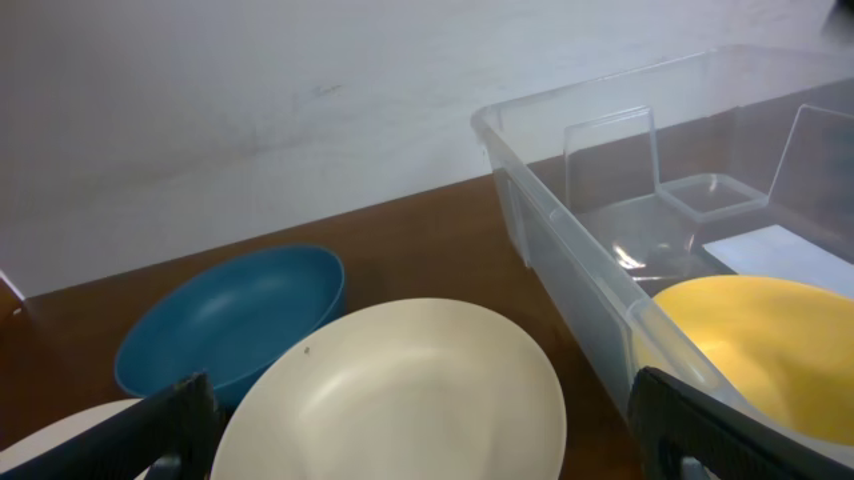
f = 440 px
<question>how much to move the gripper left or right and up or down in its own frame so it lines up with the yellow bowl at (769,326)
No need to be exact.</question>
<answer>To center the yellow bowl at (769,326) on the tool axis, the gripper moves 20 centimetres right and 8 centimetres down.</answer>
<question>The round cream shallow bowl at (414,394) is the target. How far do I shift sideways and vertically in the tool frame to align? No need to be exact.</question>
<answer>The gripper should go 1 centimetre left and 16 centimetres down.</answer>
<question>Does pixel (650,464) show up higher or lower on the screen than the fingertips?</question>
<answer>Pixel (650,464) is lower in the photo.</answer>
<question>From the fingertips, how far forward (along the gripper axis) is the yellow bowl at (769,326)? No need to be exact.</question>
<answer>13 centimetres in the pointing direction.</answer>
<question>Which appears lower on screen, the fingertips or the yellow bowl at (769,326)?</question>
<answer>The fingertips are lower in the photo.</answer>
